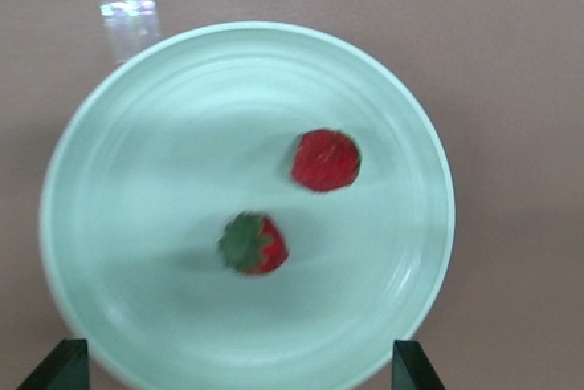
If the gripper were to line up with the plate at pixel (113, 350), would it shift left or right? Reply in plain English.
Hmm, left.
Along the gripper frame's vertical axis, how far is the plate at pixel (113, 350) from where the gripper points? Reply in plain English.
Looks like 40 millimeters down.
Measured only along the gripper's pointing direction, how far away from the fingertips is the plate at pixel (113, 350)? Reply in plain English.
That'd be 83 millimeters.
